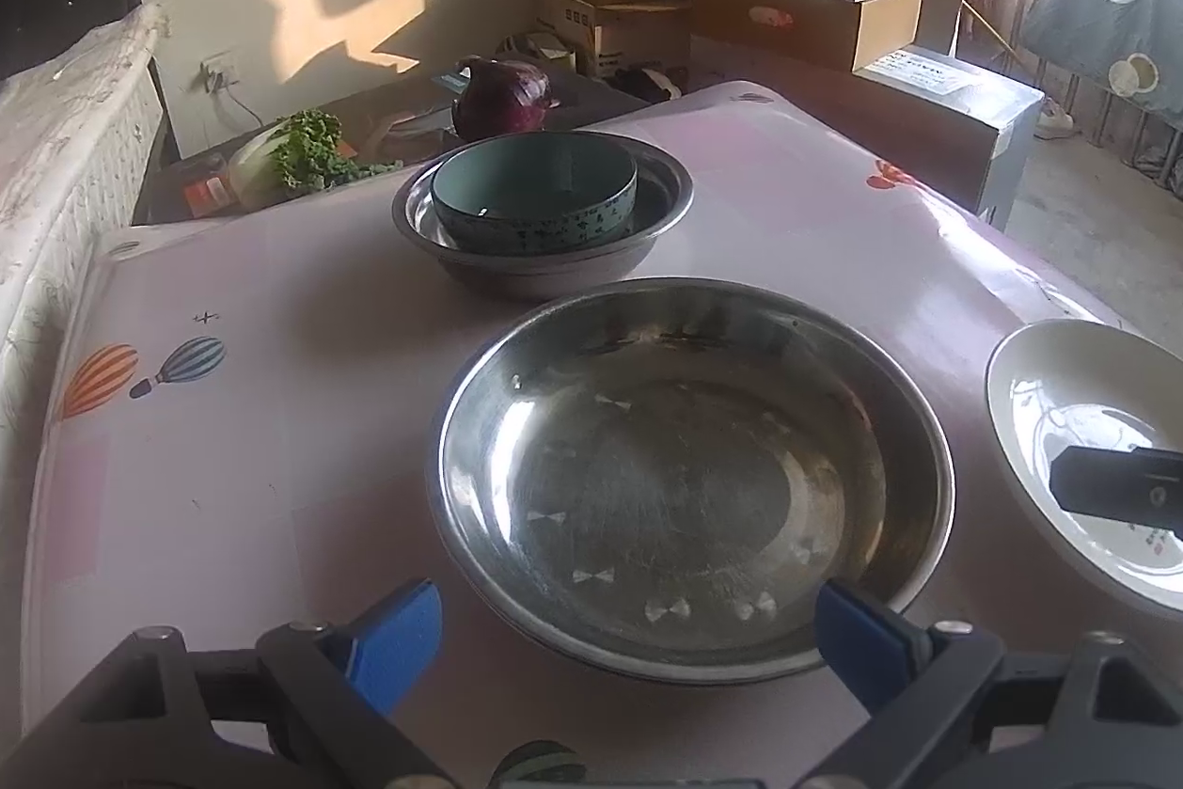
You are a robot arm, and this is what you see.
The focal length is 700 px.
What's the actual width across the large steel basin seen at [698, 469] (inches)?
7.5 inches
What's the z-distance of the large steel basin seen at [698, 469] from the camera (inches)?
11.6 inches
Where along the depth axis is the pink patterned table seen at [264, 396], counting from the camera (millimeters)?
330 millimeters
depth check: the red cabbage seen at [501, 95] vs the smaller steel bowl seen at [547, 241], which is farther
the red cabbage
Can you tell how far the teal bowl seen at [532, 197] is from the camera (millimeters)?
411 millimeters
